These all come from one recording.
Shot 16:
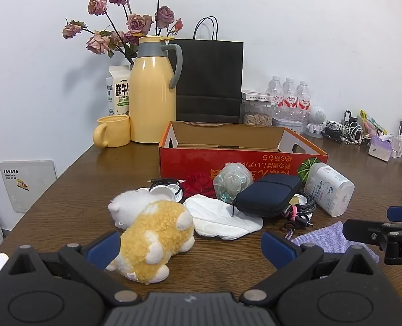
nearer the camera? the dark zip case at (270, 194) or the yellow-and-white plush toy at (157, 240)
Should be the yellow-and-white plush toy.
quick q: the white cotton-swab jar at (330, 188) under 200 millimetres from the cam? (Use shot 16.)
No.
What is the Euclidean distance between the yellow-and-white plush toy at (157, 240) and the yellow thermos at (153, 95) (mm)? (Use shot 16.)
Approximately 464 millimetres.
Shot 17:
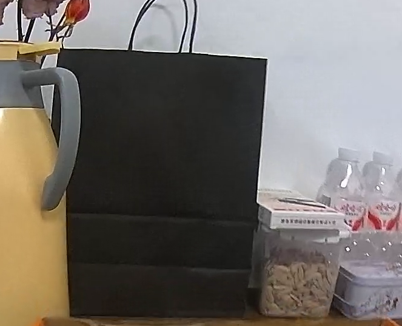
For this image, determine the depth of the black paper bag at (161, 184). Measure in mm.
The camera is 543 millimetres from the black paper bag at (161, 184).
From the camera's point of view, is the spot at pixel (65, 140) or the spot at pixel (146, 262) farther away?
Looks like the spot at pixel (146, 262).
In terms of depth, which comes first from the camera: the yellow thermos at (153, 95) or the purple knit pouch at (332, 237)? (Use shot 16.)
Looks like the purple knit pouch.
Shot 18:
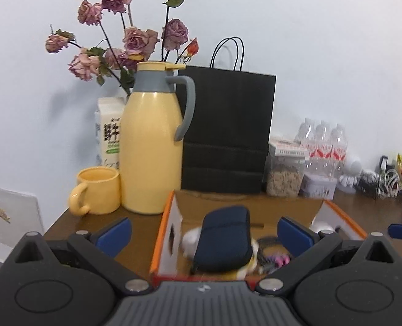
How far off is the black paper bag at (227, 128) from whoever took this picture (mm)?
It's about 582 millimetres away.
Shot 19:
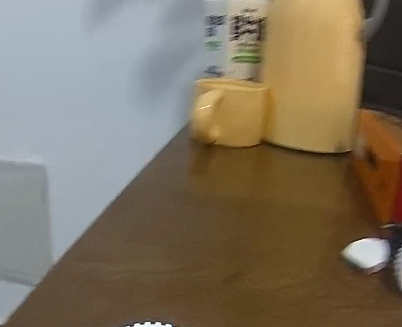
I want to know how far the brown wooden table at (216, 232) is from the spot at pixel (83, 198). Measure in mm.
Somewhere around 687 millimetres.
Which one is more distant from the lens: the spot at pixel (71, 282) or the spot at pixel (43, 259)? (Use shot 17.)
I'd go with the spot at pixel (71, 282).
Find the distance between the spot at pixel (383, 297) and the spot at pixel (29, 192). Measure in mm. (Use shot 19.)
They're about 885 millimetres apart.
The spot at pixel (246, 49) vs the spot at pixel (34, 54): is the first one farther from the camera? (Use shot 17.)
Yes.
